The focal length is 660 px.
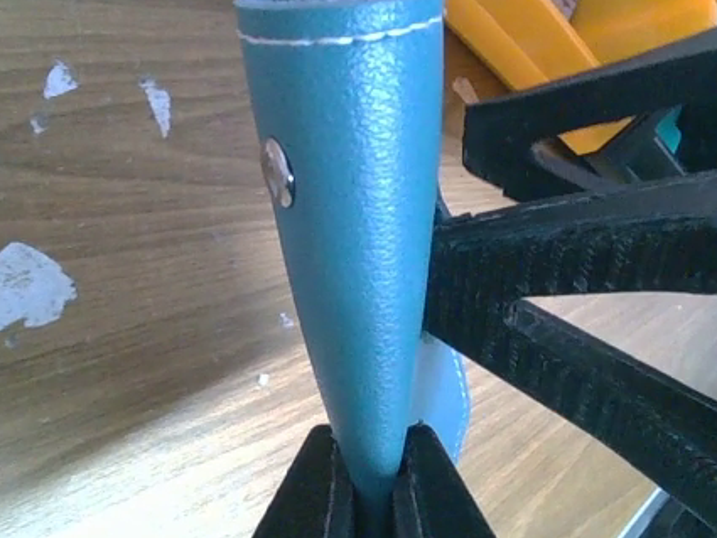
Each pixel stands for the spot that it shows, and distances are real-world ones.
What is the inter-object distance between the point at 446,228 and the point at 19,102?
0.103 meters

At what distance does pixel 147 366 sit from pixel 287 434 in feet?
0.150

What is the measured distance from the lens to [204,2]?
17.7cm

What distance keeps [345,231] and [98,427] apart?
112 mm

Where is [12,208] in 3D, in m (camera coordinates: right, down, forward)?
(-0.073, -0.013, 0.140)

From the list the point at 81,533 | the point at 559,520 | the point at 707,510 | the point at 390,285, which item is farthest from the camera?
the point at 559,520

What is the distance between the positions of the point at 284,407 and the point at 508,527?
11.8cm

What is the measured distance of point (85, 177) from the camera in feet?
0.495

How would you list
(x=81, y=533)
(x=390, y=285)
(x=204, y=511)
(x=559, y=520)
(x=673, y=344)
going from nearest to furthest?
(x=390, y=285)
(x=81, y=533)
(x=204, y=511)
(x=559, y=520)
(x=673, y=344)

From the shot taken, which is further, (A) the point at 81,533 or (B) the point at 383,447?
(A) the point at 81,533

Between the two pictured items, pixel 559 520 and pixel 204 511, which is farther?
pixel 559 520

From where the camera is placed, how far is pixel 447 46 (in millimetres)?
259

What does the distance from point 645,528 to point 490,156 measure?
0.877 feet

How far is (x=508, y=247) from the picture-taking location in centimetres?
8.6

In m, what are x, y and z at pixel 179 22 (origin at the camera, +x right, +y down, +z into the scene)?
(-0.047, -0.065, 0.171)

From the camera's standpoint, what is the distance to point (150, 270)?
16.0cm

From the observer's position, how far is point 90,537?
0.146m

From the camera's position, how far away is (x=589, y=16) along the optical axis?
0.280m

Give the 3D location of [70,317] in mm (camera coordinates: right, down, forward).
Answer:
(-63, 11, 146)

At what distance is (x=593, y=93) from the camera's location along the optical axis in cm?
13.0

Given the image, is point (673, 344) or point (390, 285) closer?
point (390, 285)

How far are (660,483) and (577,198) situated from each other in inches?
1.62

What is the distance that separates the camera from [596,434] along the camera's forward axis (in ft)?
0.309
